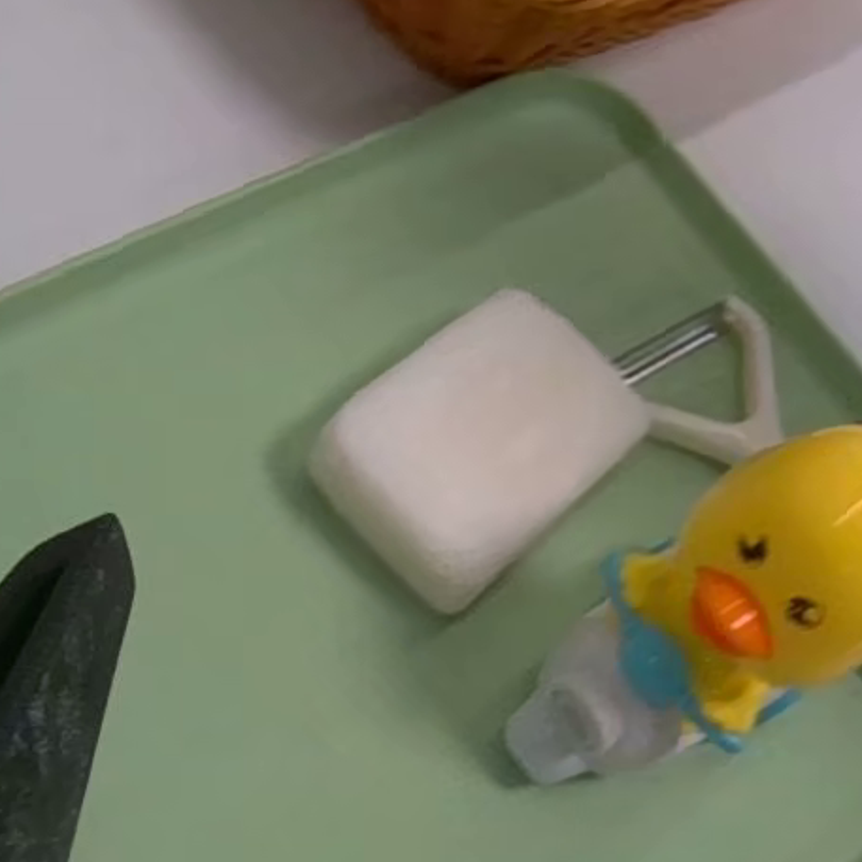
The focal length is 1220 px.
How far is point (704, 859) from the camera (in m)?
0.329
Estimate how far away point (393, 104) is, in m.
0.397
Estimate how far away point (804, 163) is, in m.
0.452
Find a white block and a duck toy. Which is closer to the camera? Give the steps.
White block: pixel (472, 442), depth ≈ 32.3 cm
Duck toy: pixel (791, 583), depth ≈ 24.5 cm
Comparison: 24.5 < 32.3
Answer: duck toy
